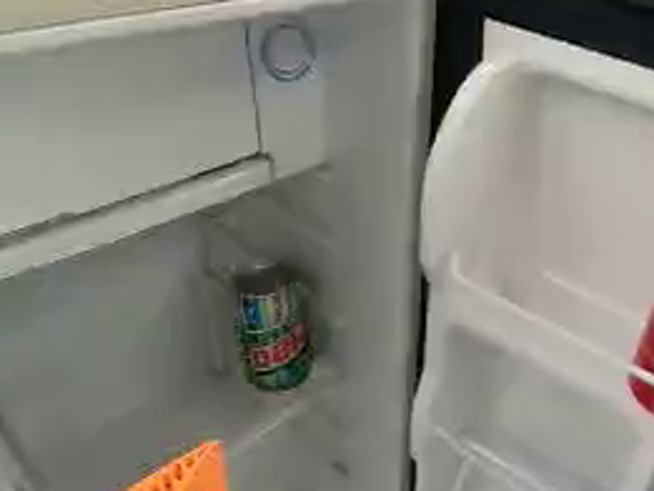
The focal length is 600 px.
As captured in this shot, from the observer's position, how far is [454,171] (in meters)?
0.301

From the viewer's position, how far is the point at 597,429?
0.330 m

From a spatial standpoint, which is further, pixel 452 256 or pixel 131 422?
pixel 131 422

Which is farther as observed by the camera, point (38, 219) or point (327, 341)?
point (327, 341)

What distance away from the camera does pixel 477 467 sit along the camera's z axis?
391 millimetres

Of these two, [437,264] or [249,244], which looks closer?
[437,264]

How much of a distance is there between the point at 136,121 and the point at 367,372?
0.952ft

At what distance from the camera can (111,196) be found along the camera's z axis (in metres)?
0.387

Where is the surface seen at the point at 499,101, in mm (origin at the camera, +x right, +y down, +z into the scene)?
(88, -73, 304)

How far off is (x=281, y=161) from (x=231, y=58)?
0.269 ft

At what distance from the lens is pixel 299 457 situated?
65.4 centimetres

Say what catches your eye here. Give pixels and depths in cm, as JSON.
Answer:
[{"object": "door rack rail", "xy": [627, 374], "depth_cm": 27.2}]

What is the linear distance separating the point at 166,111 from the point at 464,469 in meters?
0.296

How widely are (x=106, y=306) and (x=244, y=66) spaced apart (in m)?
0.310

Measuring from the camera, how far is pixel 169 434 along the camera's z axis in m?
0.576

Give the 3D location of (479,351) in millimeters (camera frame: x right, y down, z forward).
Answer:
(96, 67, 366)

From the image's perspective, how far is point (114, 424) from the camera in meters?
0.590

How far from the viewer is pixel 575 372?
0.955 feet
